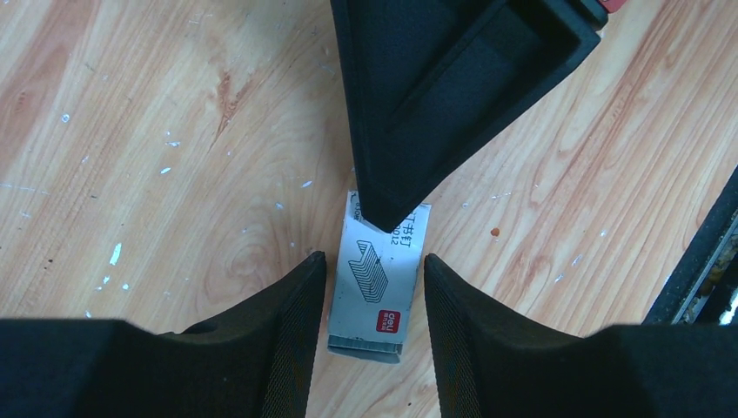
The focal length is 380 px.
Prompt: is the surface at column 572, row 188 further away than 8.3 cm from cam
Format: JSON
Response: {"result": true}

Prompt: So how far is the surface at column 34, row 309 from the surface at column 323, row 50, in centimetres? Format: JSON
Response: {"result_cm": 15.1}

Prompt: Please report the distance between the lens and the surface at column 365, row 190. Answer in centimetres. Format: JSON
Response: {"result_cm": 11.8}

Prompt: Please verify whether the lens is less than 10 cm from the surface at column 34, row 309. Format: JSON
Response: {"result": false}

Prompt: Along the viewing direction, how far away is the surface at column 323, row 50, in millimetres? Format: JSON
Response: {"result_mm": 146}

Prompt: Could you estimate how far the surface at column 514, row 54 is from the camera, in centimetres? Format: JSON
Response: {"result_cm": 9.1}

